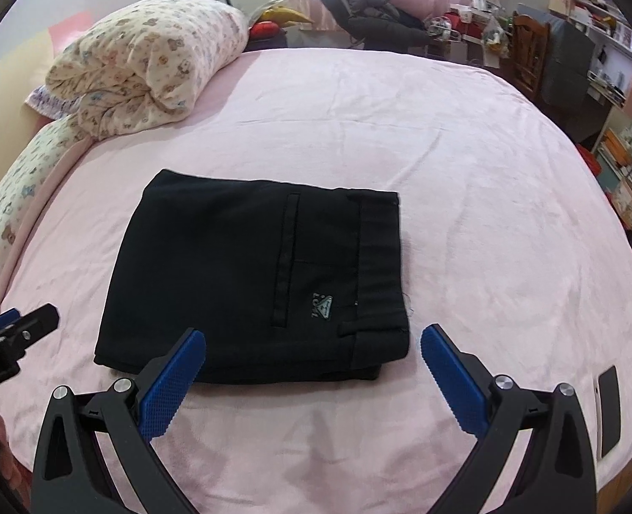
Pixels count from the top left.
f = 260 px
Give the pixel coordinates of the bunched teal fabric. not in view
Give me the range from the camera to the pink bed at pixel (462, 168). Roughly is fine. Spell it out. thirty-nine centimetres
